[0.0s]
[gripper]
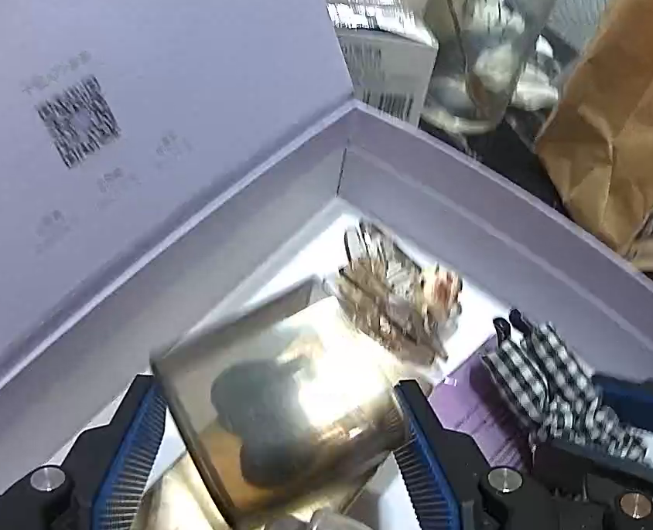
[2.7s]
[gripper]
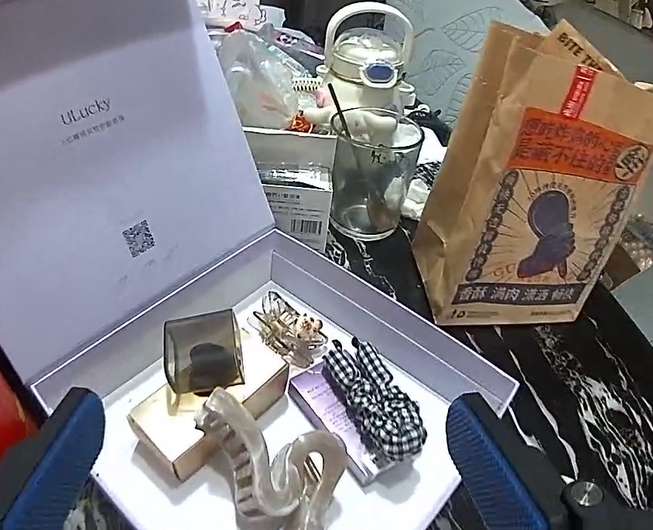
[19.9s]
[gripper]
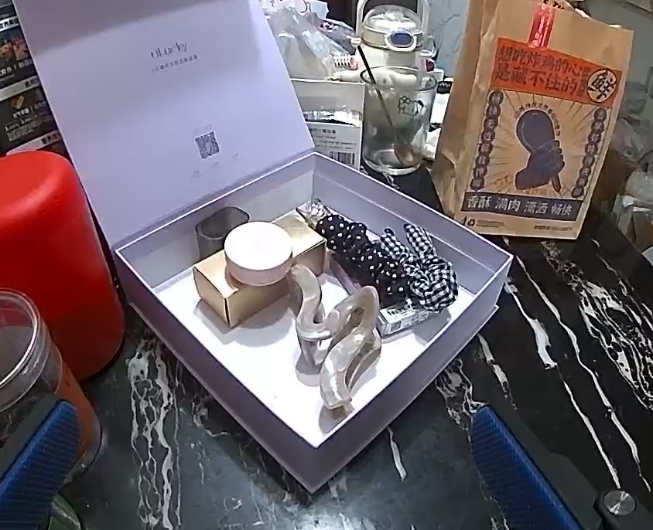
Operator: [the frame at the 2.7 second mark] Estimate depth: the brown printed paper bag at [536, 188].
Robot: 12.3 inches
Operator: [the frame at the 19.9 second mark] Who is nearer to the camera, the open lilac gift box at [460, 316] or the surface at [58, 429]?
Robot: the surface at [58, 429]
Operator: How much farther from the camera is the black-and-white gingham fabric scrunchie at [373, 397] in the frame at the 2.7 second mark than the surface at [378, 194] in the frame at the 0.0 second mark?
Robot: 3.1 inches
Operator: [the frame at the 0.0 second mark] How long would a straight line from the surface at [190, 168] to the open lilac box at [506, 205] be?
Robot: 4.7 inches
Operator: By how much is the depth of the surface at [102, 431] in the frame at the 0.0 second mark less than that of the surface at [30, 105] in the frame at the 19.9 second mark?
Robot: 8.4 inches
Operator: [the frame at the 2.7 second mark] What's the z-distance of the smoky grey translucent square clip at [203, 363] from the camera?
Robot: 10.0 inches
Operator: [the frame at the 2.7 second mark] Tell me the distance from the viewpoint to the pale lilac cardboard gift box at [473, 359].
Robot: 11.9 inches
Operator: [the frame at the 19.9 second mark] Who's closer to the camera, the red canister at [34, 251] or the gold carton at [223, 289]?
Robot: the red canister
